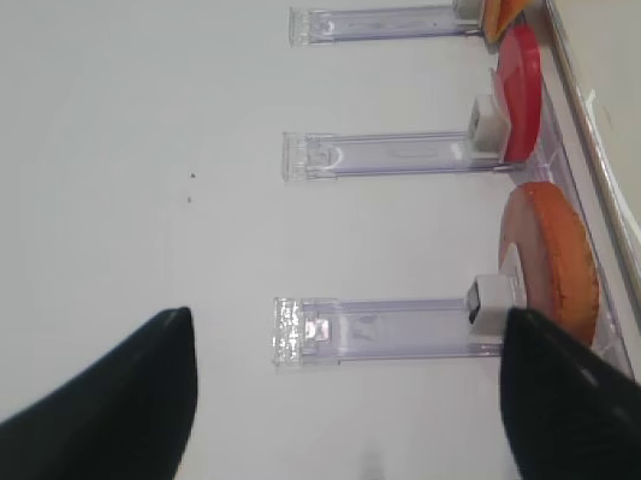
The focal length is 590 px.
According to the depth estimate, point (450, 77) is 16.9 inches from the camera.
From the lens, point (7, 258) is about 14.8 inches away.
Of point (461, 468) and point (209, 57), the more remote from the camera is point (209, 57).
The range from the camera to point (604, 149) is 15.2 inches.
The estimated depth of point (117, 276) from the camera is 14.3 inches.
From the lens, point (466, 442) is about 11.7 inches away.
